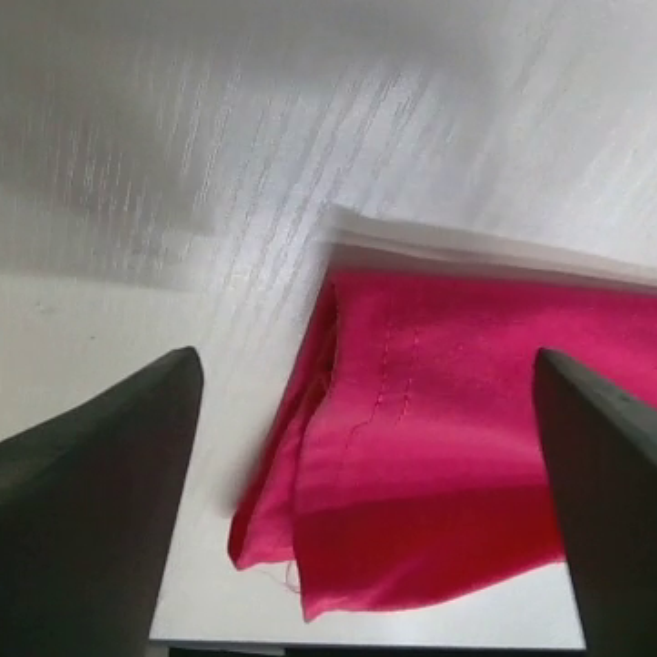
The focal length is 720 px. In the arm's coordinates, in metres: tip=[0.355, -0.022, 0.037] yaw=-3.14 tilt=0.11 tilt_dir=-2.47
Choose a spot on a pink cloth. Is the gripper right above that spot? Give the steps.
Pink cloth: pixel (397, 483)
Where the gripper would land: (360, 325)
Error right in the picture ≈ 0.009 m
Error up in the picture ≈ -0.075 m
Picture right, in the arm's axes = (cos(yaw), sin(yaw)) = (cos(-3.14), sin(-3.14)) = (-1.000, -0.002)
Picture up, in the arm's axes = (-sin(yaw), cos(yaw)) = (0.002, -1.000)
Move = error right × picture right + error up × picture up = 0.009 × (-1.000, -0.002) + (-0.075) × (0.002, -1.000) = (-0.009, 0.075) m
New position = tip + move = (0.355, -0.022) + (-0.009, 0.075) = (0.346, 0.053) m
Distance to move = √((-0.009)² + 0.075²) = 0.076 m
Lined up (within 0.02 m)? 0.076 ≥ 0.02, so no
